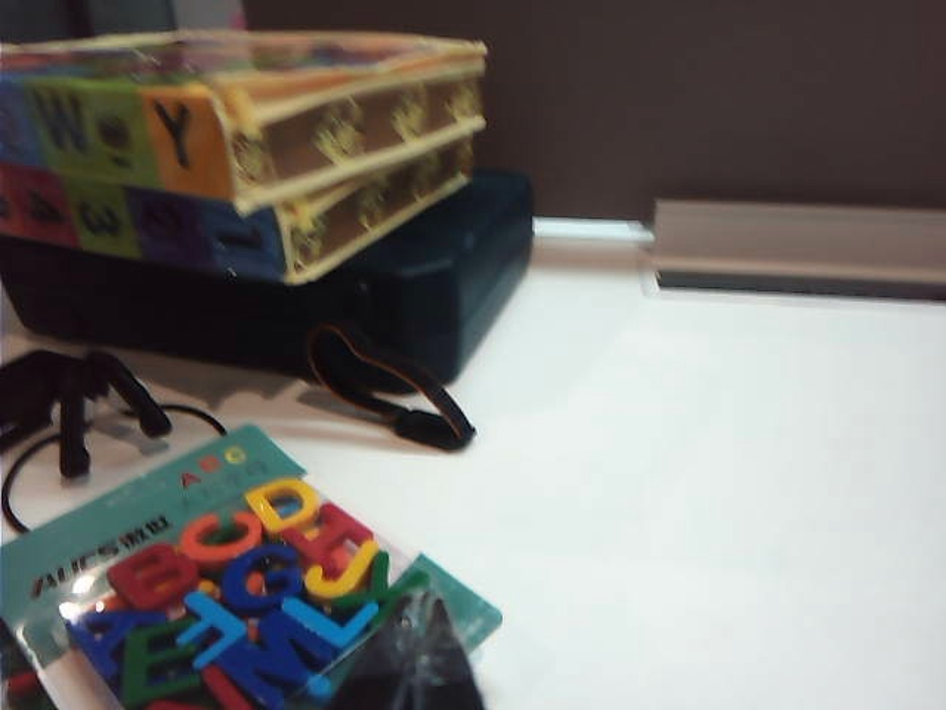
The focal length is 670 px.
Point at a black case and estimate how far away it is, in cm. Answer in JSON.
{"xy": [429, 289], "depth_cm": 41.9}
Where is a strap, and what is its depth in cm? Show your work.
Position in the image: (448, 429)
Edge pixels: (309, 337), (471, 440)
Span in the image = sqrt((471 - 309)^2 + (440 - 337)^2) = 192 px
Physical span: about 12.0 cm
Depth = focal length * physical span / span in the image = 670 * 12.0 / 192 = 41.9 cm
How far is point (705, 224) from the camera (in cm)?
66.7
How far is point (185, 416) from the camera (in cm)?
43.1
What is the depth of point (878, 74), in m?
0.62
